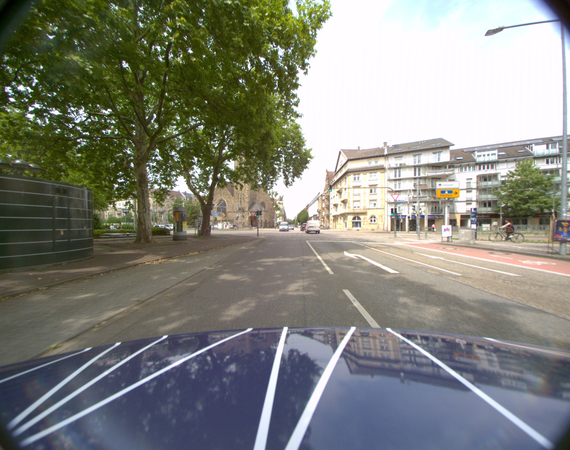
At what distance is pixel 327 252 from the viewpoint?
11.4m

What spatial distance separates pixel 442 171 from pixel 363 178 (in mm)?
16242

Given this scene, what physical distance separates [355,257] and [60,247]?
11187 millimetres

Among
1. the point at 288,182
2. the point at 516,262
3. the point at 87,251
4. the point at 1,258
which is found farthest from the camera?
the point at 288,182

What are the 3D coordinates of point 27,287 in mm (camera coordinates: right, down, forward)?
(-6714, 1561, 5199)

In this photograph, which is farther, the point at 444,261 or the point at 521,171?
the point at 521,171

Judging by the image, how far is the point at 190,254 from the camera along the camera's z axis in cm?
1071

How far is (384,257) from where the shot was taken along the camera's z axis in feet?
31.2

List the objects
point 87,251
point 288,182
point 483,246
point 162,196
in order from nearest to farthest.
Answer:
point 87,251 → point 483,246 → point 288,182 → point 162,196

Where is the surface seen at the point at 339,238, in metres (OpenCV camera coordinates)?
(5.48, 1.21, 20.49)

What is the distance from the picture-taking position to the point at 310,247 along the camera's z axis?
44.7 feet

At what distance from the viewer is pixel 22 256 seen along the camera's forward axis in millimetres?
5829

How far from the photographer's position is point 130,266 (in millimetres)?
7762

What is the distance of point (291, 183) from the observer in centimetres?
2227

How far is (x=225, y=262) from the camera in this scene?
917 centimetres

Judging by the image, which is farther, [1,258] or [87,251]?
[87,251]

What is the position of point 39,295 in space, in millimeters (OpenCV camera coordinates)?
(-5985, 1655, 4851)

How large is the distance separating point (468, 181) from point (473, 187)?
1685mm

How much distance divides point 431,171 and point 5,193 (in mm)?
56976

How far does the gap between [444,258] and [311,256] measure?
6211 millimetres

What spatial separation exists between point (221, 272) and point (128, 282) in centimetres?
275

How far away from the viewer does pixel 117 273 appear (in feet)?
22.8

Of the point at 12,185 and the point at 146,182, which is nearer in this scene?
the point at 12,185
